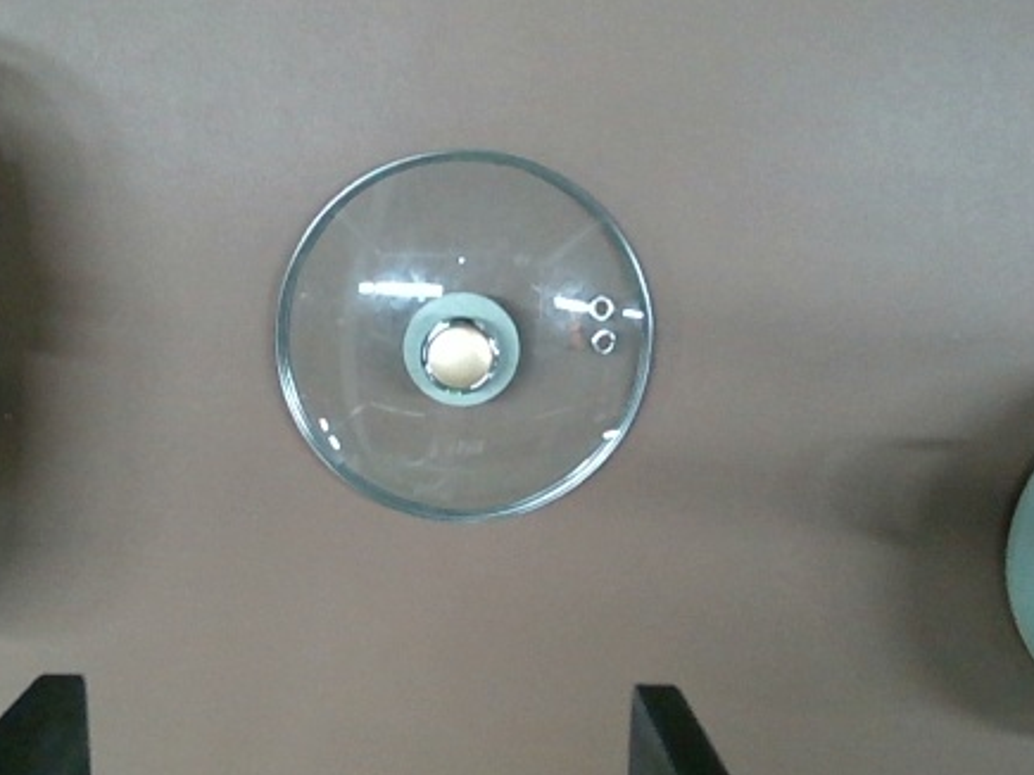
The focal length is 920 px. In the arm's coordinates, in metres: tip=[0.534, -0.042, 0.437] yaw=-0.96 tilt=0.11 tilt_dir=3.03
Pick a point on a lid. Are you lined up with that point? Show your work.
Lid: pixel (467, 338)
Where the gripper would land: (450, 377)
Error right in the image ≈ 0.010 m
Error up in the image ≈ 0.023 m
Image right, in the arm's axes = (cos(yaw), sin(yaw)) = (cos(-0.96), sin(-0.96)) = (0.574, -0.819)
Image up, in the arm's axes = (-sin(yaw), cos(yaw)) = (0.819, 0.574)
Move = error right · image right + error up · image up = 0.010 · (0.574, -0.819) + 0.023 · (0.819, 0.574) = (0.025, 0.005) m
New position = tip + move = (0.534, -0.042) + (0.025, 0.005) = (0.559, -0.037) m
Distance to move = √(0.025² + 0.005²) = 0.025 m
Lined up (within 0.02 m)? 0.025 ≥ 0.02, so no
